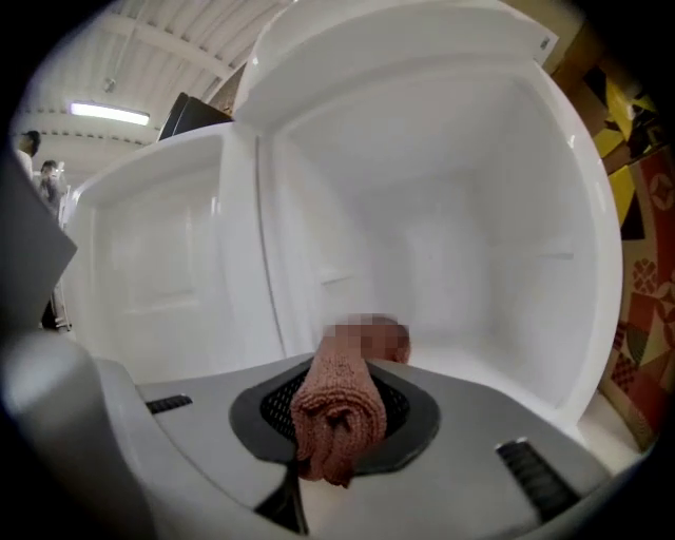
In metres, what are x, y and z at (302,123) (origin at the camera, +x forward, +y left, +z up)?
(0.115, 0.034, 0.134)

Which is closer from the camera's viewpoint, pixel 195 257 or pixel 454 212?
pixel 195 257

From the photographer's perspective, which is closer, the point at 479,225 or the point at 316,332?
the point at 316,332

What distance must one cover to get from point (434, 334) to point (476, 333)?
0.07 meters

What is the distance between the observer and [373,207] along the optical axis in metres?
0.25

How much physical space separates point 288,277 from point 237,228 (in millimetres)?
58

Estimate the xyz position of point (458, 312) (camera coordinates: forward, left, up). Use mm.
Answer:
(210, -186, -68)

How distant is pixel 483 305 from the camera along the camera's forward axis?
0.19 metres

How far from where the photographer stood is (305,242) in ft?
0.46

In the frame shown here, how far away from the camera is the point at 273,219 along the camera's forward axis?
0.406 ft

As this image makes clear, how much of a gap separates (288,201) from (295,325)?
10.5 centimetres

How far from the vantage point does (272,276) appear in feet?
0.40

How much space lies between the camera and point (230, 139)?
0.11 meters

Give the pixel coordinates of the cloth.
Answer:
(339, 406)

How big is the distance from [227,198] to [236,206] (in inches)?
0.46

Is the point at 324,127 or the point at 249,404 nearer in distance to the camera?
the point at 249,404

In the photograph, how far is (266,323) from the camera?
119mm

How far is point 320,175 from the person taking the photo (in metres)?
0.17
